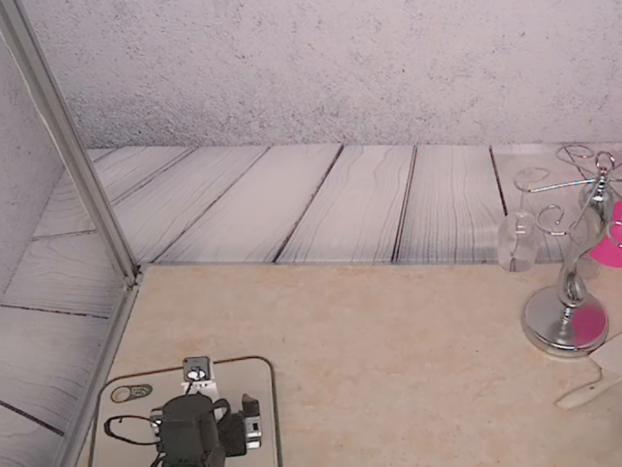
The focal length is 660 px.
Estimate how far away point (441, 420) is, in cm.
102.3
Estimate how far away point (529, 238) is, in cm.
104.8
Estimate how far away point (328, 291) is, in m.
1.211
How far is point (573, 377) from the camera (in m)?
1.080
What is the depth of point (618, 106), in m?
1.028
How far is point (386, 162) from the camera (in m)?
1.105
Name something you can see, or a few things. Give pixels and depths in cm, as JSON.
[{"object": "chrome cup holder stand", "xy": [566, 321], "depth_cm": 113.1}, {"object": "clear plastic cup", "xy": [516, 239], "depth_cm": 108.7}]
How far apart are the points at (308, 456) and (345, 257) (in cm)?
42.6
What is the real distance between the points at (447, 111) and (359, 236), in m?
0.302
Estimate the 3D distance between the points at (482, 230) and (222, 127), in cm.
48.6
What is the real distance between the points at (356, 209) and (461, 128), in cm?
24.2
